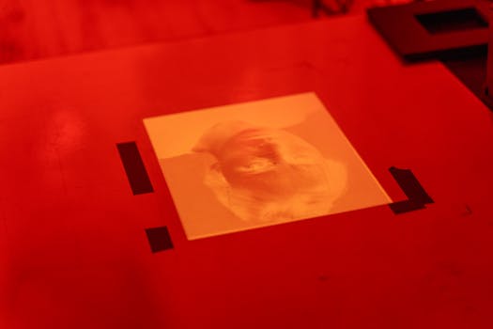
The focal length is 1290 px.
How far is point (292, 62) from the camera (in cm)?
162.8
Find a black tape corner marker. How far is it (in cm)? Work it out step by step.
Pixel: (134, 168)
Opposite edges: (124, 143), (145, 193)
Span in pixels = √((145 - 124)² + (193 - 143)²) = 54 px
True span ≈ 6.0 cm
Distance = focal length × true span / span in pixels = 1290 × 6.0 / 54 = 143.3 cm
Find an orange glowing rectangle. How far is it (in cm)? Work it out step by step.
Pixel: (260, 164)
Opposite edges: (159, 161), (369, 170)
Span in pixels = √((369 - 159)² + (170 - 161)²) = 210 px
True span ≈ 23.5 cm
Distance = focal length × true span / span in pixels = 1290 × 23.5 / 210 = 144.4 cm
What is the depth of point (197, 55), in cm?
163.8
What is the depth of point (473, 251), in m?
1.332
